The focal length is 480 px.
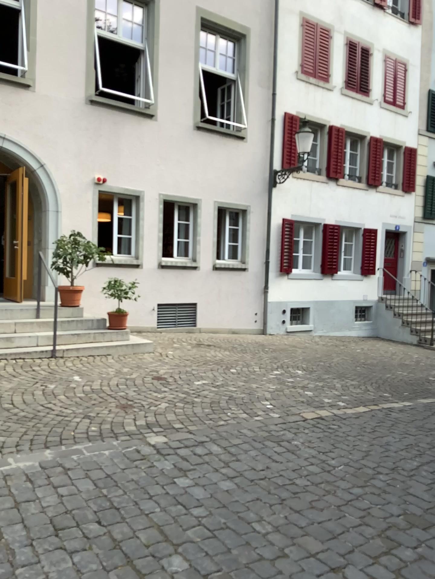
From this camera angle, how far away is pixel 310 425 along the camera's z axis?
4730 millimetres

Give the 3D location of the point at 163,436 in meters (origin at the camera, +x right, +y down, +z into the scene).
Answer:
(-0.47, 1.28, 4.10)

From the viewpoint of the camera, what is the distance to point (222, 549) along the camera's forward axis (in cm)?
244

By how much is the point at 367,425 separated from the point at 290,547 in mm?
2575

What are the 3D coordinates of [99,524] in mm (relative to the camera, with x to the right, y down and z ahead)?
(-642, 1284, 2586)

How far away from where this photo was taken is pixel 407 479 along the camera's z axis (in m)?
3.49

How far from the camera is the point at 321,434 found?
14.6 feet

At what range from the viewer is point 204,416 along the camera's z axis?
477 cm

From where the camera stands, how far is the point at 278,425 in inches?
183

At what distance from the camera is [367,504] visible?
10.0 feet

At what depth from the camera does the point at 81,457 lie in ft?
11.6

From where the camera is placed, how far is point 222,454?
3.80 m

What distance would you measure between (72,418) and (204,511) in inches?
77.7

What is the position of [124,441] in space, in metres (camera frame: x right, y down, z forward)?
(-0.77, 1.26, 3.92)
